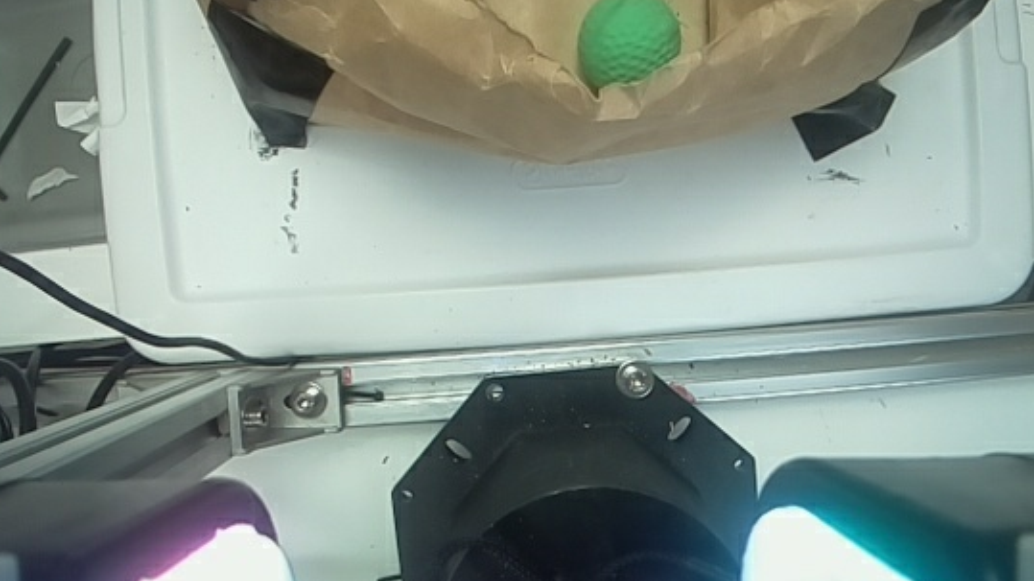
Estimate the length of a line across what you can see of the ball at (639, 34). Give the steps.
True span ≈ 4.3 cm
Opposite edges: (579, 45), (679, 27)
Span in pixels = sqrt((679 - 579)^2 + (45 - 27)^2) = 102 px
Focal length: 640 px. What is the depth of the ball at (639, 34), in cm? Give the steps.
Distance from the camera = focal length * true span / span in pixels = 640 * 4.3 / 102 = 27.0 cm
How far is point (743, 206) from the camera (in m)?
0.28
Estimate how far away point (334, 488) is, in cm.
29.8
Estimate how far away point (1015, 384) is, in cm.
27.4
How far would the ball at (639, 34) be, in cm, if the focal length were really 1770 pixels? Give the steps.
Distance from the camera = focal length * true span / span in pixels = 1770 * 4.3 / 102 = 74.6 cm
